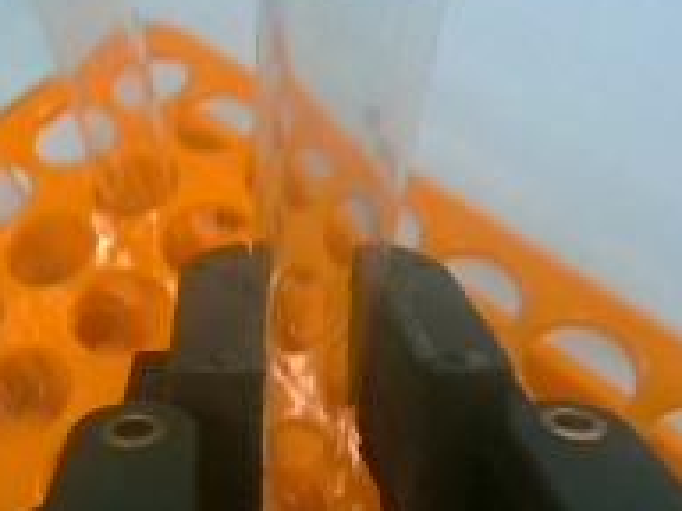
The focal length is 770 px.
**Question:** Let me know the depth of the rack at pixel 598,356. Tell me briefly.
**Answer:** That's 13.8 centimeters.

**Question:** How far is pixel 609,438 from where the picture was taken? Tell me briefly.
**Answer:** Close to 7.5 centimeters.

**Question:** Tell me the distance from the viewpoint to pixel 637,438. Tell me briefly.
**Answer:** About 7.6 centimeters.

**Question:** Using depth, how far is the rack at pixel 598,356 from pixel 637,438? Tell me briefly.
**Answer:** About 6.4 centimeters apart.

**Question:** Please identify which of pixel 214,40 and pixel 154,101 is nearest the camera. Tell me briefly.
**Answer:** That's pixel 154,101.

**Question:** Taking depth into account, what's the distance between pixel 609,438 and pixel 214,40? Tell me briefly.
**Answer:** That's roughly 21.3 centimeters.

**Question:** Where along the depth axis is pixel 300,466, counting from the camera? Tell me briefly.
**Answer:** Its depth is about 9.8 centimeters.

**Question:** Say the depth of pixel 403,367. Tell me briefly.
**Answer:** Roughly 8.2 centimeters from the viewpoint.

